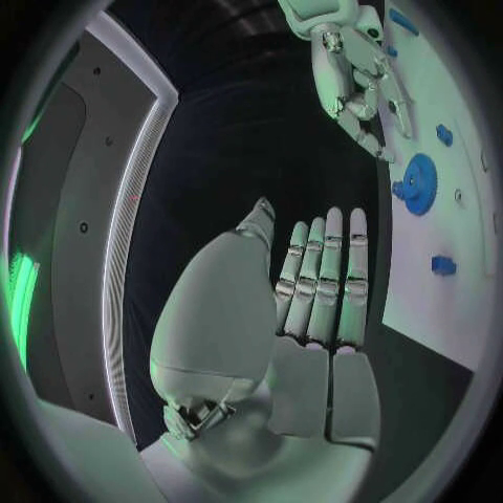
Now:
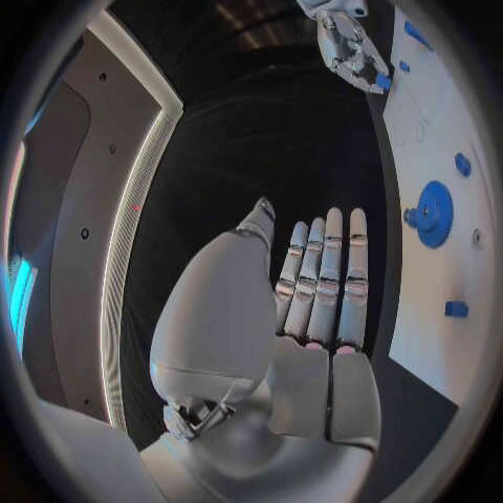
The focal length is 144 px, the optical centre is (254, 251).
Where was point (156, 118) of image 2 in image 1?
[151, 108]
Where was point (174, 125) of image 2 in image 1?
[170, 114]
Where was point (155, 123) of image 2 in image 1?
[151, 112]
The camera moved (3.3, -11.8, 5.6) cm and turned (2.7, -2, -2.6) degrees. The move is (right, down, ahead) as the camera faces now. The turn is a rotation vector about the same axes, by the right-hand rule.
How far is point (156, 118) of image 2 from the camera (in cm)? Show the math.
Match in image 1: (151, 108)
Lens distortion: too large to triangulate
Estimated depth ≈ 119.5 cm
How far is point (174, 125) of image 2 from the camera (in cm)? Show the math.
Match in image 1: (170, 114)
Lens distortion: too large to triangulate
Estimated depth ≈ 126.1 cm
